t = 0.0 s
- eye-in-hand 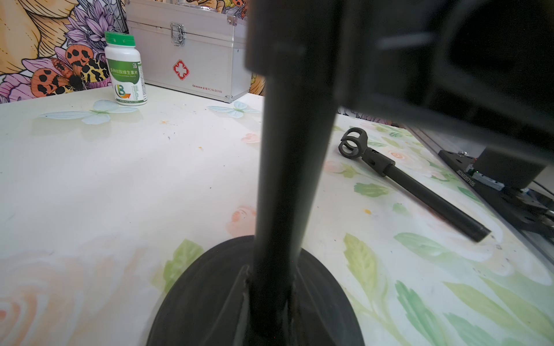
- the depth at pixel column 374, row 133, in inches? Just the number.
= 17.8
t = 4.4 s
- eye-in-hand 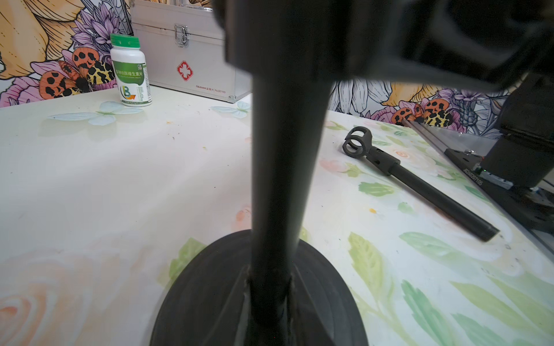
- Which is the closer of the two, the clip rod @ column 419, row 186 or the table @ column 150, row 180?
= table
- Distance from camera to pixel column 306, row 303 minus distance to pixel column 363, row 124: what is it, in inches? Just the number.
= -16.0
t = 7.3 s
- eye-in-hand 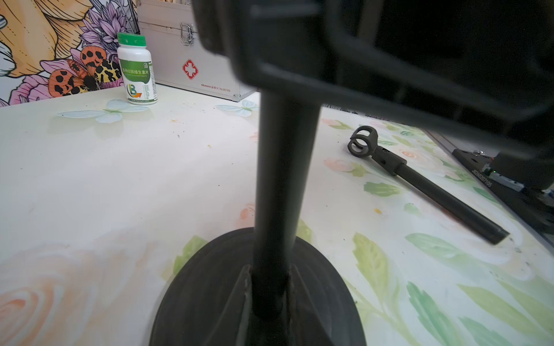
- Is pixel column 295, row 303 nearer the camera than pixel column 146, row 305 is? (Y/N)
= Y
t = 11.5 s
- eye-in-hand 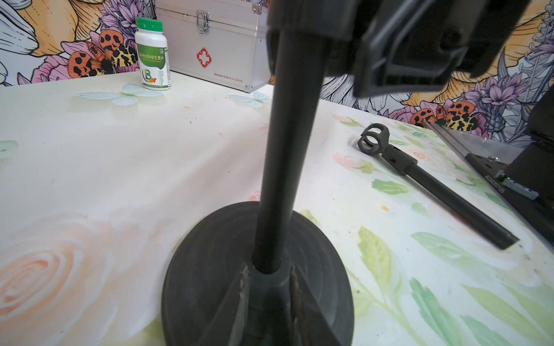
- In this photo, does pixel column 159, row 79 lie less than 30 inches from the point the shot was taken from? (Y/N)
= Y
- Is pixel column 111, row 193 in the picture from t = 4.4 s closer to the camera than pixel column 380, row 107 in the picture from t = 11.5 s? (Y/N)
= Y
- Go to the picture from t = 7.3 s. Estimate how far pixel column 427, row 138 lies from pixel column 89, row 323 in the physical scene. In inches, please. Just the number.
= 23.1
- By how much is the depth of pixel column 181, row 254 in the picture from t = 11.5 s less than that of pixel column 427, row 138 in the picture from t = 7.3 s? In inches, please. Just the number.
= 12.9
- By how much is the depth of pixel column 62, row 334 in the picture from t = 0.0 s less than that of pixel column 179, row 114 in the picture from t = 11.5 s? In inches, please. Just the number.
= 8.3
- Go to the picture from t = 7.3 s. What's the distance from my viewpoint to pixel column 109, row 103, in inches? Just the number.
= 13.9
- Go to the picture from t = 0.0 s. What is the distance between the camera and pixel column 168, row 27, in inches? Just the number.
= 16.5
